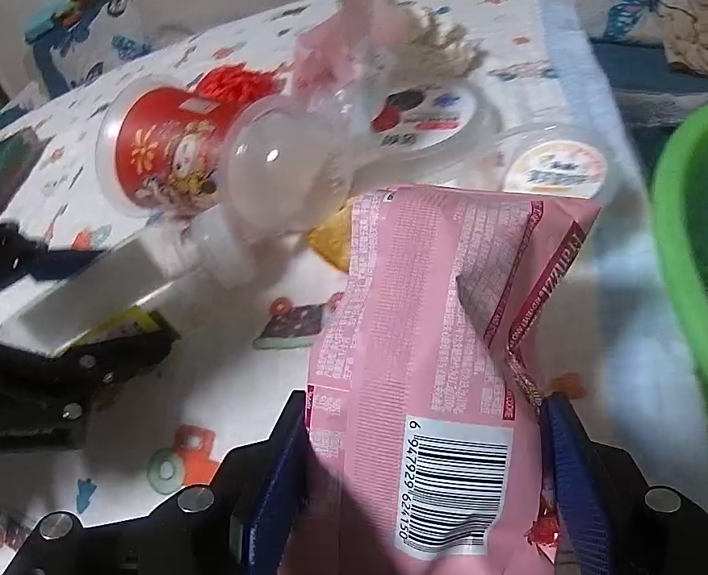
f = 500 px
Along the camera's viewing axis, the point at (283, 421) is 10.4 cm out.
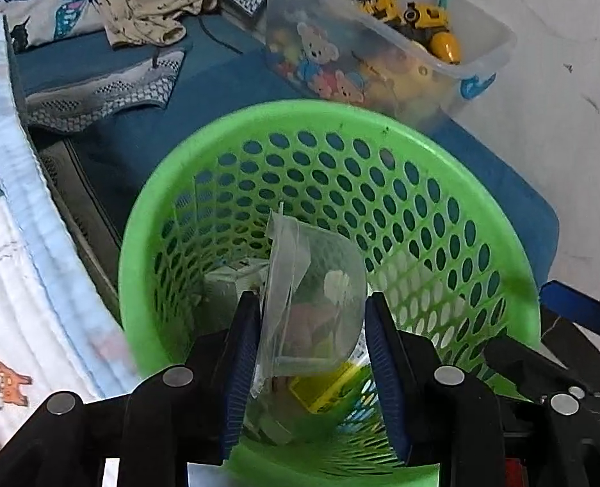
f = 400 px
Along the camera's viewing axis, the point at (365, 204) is 35.4 cm out.
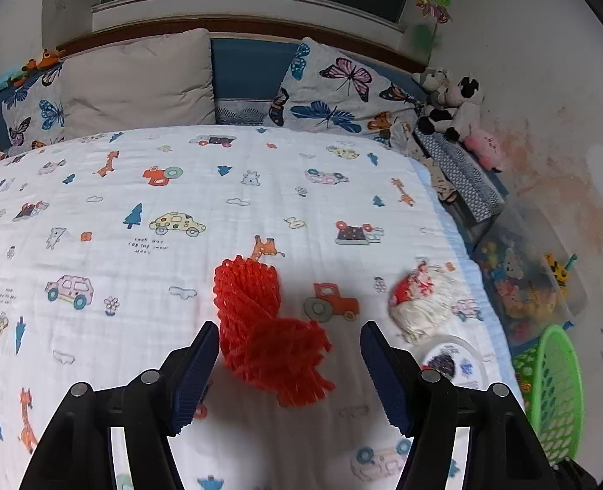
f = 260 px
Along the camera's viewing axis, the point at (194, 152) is 28.1 cm out.
